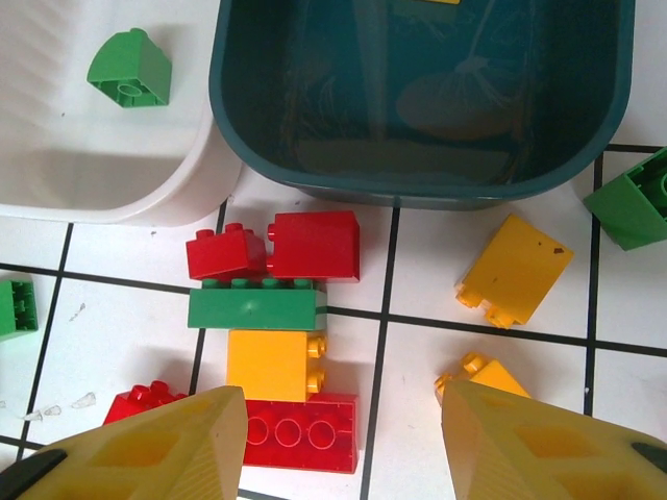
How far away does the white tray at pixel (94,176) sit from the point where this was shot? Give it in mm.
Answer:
255 mm.
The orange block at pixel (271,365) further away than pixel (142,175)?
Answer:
No.
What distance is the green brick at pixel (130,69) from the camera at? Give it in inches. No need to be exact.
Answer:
9 in.
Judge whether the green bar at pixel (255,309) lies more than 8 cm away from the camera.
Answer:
Yes.
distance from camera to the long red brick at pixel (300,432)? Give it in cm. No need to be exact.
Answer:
19 cm.
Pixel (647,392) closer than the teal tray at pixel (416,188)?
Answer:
No.
